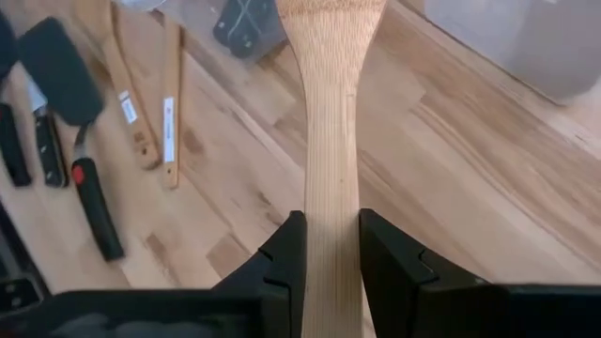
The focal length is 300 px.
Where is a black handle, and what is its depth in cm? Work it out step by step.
Position in the image: (84, 173)
Opposite edges: (79, 158), (112, 259)
Apparent size = √((112 − 79)² + (259 − 158)²) = 106 px
Actual size ≈ 11.7 cm
Distance = focal length × actual size ÷ apparent size = 300 × 11.7 ÷ 106 = 33.1 cm
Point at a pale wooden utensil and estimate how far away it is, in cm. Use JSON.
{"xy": [172, 64], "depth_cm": 34.9}
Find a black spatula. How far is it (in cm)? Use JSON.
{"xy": [49, 55], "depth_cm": 35.9}
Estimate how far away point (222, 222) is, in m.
0.304
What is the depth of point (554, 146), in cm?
23.4
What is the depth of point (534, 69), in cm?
24.3
